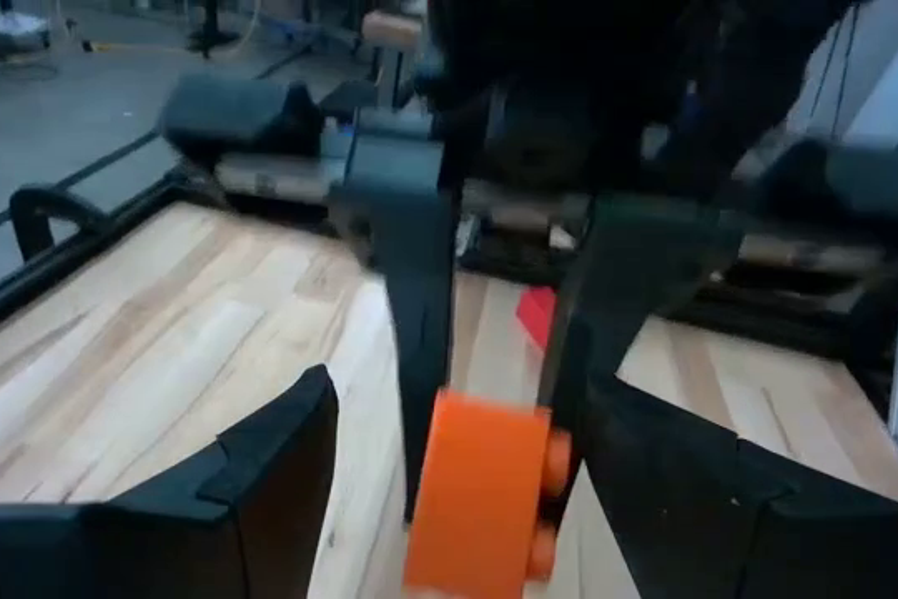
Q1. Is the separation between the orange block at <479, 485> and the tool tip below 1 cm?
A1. No

